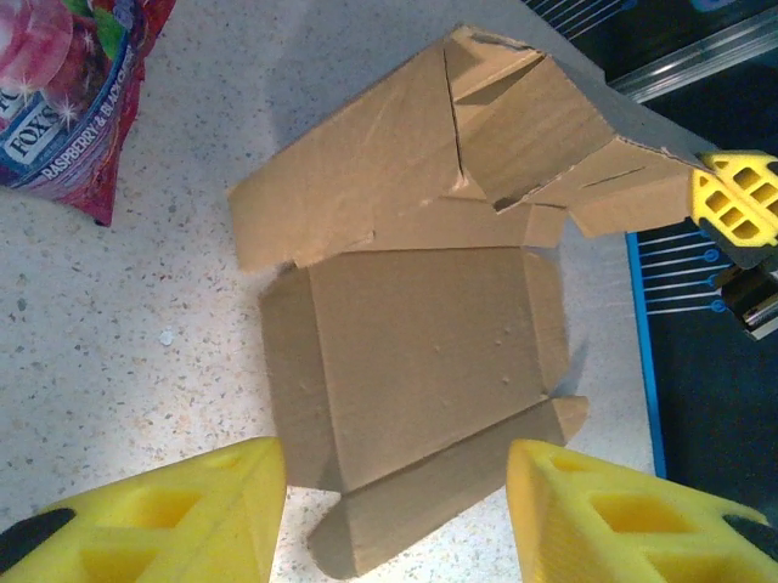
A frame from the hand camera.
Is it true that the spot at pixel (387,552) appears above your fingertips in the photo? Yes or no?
no
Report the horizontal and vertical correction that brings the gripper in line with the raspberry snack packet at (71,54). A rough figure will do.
left: 14 centimeters, up: 7 centimeters
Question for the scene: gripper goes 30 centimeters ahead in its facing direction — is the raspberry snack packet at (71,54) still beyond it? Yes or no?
no
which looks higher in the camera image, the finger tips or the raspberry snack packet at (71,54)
the raspberry snack packet at (71,54)
